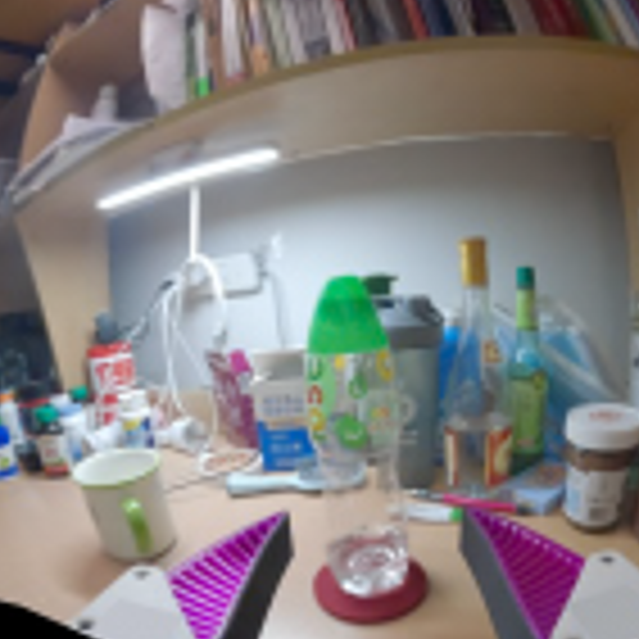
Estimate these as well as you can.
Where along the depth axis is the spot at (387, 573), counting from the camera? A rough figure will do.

approx. 24cm

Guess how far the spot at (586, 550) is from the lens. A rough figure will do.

approx. 23cm

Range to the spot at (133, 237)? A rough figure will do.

approx. 88cm

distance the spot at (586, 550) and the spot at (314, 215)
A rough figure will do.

approx. 67cm

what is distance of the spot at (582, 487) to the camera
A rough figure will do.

approx. 26cm

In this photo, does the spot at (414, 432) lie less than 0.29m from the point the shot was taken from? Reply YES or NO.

NO

